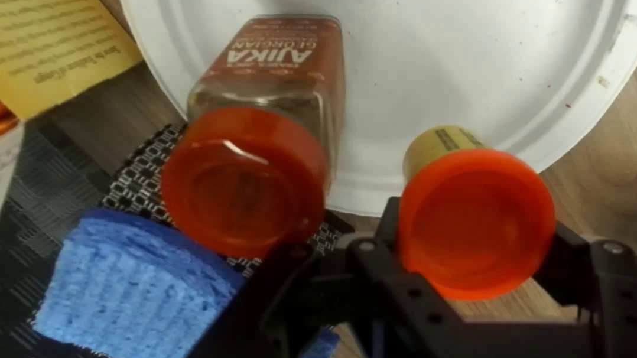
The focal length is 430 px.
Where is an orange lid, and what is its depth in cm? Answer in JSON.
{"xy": [475, 221], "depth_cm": 14.3}
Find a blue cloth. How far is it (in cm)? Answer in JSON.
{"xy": [136, 296], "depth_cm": 16.3}
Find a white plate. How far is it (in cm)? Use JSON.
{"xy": [491, 48], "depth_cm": 20.1}
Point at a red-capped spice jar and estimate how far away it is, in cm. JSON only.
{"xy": [244, 181], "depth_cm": 11.4}
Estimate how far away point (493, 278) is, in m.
0.14
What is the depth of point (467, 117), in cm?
21.6
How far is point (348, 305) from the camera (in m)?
0.12
